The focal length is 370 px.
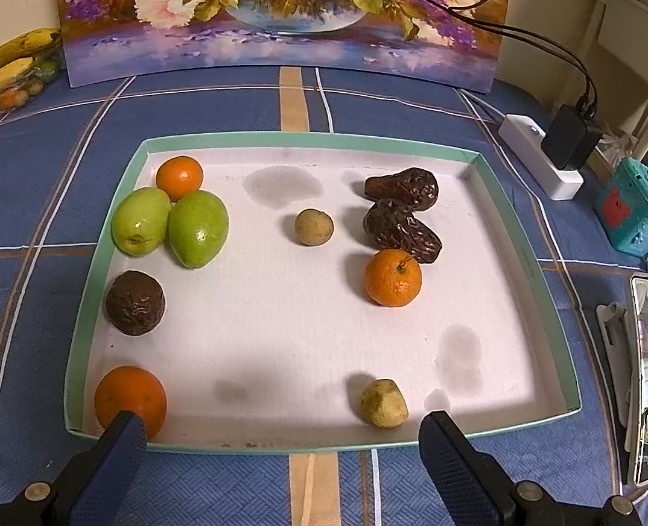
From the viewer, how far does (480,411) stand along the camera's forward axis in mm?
195

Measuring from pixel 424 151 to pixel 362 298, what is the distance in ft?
0.498

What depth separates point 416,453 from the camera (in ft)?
0.580

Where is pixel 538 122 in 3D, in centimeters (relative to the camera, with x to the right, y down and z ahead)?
(32.0, -21.6, 45.5)

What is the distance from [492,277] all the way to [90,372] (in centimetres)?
27.2

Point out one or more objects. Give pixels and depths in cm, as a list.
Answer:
- dark wrinkled fruit (135, 301): 17.8 cm
- green-rimmed white tray (522, 236): 25.2 cm
- big orange (130, 398): 14.4 cm

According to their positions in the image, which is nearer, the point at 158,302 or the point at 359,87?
the point at 158,302

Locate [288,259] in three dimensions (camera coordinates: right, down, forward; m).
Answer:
(-0.023, -0.002, 0.239)

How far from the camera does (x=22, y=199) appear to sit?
0.823 feet

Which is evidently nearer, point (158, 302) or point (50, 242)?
point (158, 302)

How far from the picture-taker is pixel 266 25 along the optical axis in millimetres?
383

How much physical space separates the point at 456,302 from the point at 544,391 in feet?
0.289

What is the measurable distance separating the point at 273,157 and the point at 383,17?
0.272 m

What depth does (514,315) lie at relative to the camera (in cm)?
23.8

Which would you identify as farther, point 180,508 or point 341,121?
point 341,121

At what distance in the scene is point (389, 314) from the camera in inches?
8.84

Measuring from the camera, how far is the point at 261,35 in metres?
0.391

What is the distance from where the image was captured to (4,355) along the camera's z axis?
170mm
